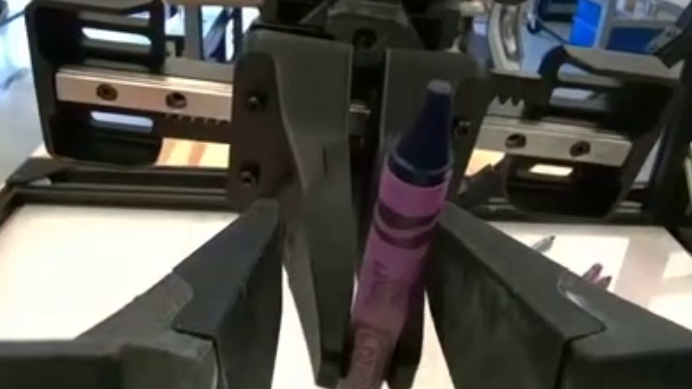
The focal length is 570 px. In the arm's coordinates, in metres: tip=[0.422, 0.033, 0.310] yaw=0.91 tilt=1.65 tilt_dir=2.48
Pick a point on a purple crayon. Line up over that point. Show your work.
Purple crayon: pixel (418, 166)
Spot straight below the gripper: (346, 332)
Gap right in the picture ≈ 0.007 m
Gap up in the picture ≈ -0.021 m (as if seen from straight overhead; perspective puts the point's pixel above the landing spot)
Picture right, in the arm's axes = (cos(yaw), sin(yaw)) = (cos(0.91), sin(0.91)) = (0.614, 0.790)
Picture up, in the arm's axes = (-sin(yaw), cos(yaw)) = (-0.790, 0.614)
Move = gap right × picture right + gap up × picture up = 0.007 × (0.614, 0.790) + (-0.021) × (-0.790, 0.614) = (0.021, -0.007) m
Target = tip + move = (0.422, 0.033) + (0.021, -0.007) = (0.443, 0.026) m
Length of the move = √(0.021² + (-0.007)²) = 0.022 m
Lined up to begin with (within 0.02 m)? 0.022 ≥ 0.02, so no
